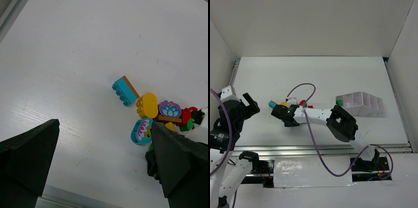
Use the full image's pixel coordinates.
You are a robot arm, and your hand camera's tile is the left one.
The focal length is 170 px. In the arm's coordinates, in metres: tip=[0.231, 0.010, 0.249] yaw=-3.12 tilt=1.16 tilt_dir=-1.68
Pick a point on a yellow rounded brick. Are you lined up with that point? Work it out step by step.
Yellow rounded brick: pixel (147, 105)
Spot straight below the gripper: (77, 139)
Error right in the picture ≈ 0.153 m
Error up in the picture ≈ 0.081 m
Picture right, in the arm's axes = (cos(yaw), sin(yaw)) = (cos(-3.12), sin(-3.12)) = (-1.000, -0.022)
Picture up, in the arm's axes = (-sin(yaw), cos(yaw)) = (0.022, -1.000)
Move = error right × picture right + error up × picture up = 0.153 × (-1.000, -0.022) + 0.081 × (0.022, -1.000) = (-0.151, -0.084) m
Goal = tip + move = (0.231, 0.010) + (-0.151, -0.084) = (0.080, -0.074) m
Distance to move = √((-0.151)² + (-0.084)²) = 0.173 m
Lined up (within 0.02 m)? 0.173 ≥ 0.02, so no
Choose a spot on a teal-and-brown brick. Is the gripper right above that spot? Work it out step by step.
Teal-and-brown brick: pixel (125, 90)
Spot straight below the gripper: (77, 139)
Error right in the picture ≈ 0.097 m
Error up in the picture ≈ 0.112 m
Picture right, in the arm's axes = (cos(yaw), sin(yaw)) = (cos(-3.12), sin(-3.12)) = (-1.000, -0.022)
Picture up, in the arm's axes = (-sin(yaw), cos(yaw)) = (0.022, -1.000)
Move = error right × picture right + error up × picture up = 0.097 × (-1.000, -0.022) + 0.112 × (0.022, -1.000) = (-0.095, -0.114) m
Goal = tip + move = (0.231, 0.010) + (-0.095, -0.114) = (0.136, -0.104) m
Distance to move = √((-0.095)² + (-0.114)²) = 0.148 m
Lined up (within 0.02 m)? 0.148 ≥ 0.02, so no
